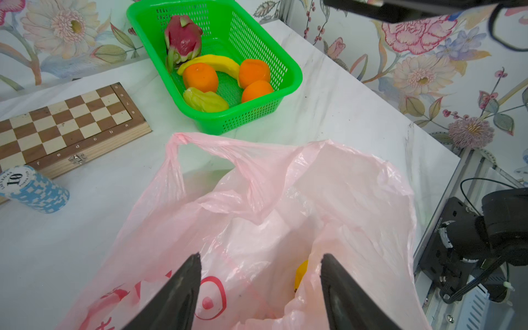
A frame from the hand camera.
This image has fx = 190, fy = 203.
| camera range to the magenta dragon fruit | 42.3 cm |
| camera range to the green basket | 51.8 cm |
| the magenta dragon fruit width across | 7.8 cm |
